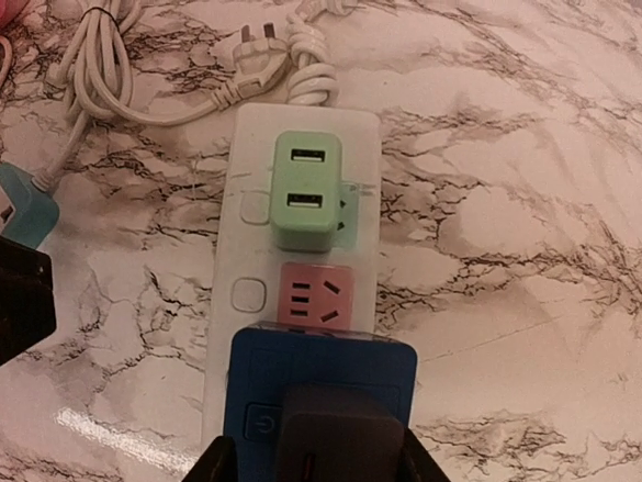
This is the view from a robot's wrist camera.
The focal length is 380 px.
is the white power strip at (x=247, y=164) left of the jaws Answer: Yep.
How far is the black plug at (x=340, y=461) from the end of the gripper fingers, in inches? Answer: Around 0.8 inches.
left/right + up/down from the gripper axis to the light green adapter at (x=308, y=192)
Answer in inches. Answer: 0.1 inches right, 2.0 inches up.
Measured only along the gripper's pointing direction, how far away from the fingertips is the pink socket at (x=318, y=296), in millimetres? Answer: Around 89 millimetres.
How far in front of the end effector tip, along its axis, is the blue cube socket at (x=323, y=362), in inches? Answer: Around 1.0 inches.
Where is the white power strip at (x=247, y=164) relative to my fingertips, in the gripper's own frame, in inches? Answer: 1.1 inches left, 2.0 inches up, 4.9 inches forward.
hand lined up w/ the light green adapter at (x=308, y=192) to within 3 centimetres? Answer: Nope.
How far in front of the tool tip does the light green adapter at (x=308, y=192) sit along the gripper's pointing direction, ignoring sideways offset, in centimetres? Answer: Around 7.1 centimetres.
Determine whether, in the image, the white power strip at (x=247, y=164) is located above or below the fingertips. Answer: Above.
